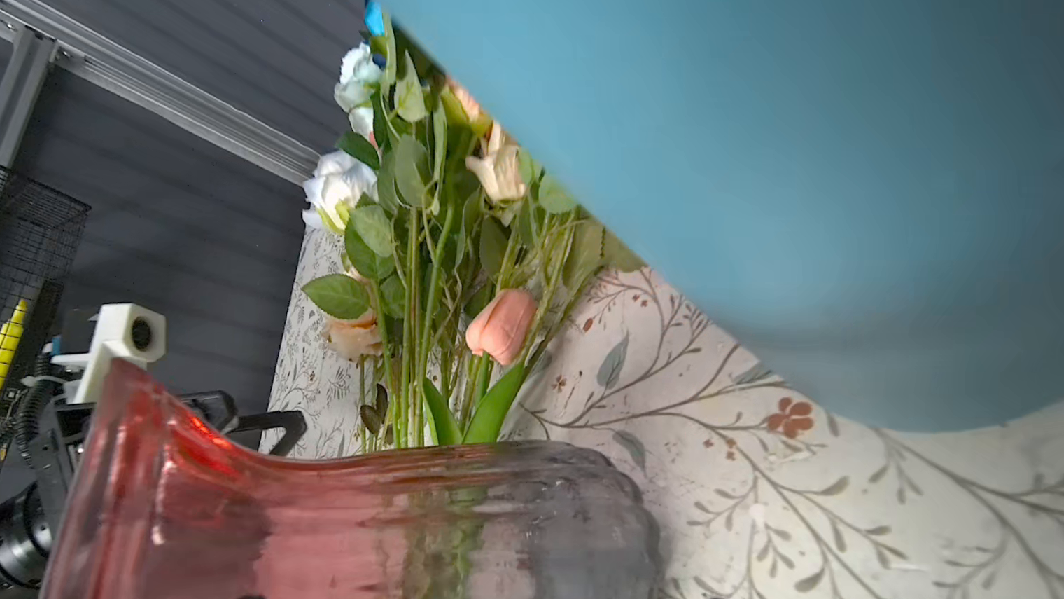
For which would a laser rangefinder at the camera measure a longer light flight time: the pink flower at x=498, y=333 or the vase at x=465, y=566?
The pink flower
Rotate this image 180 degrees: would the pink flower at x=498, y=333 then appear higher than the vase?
No
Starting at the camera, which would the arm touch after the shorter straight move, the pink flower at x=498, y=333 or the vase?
The vase
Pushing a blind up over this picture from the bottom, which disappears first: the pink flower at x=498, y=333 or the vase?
The vase
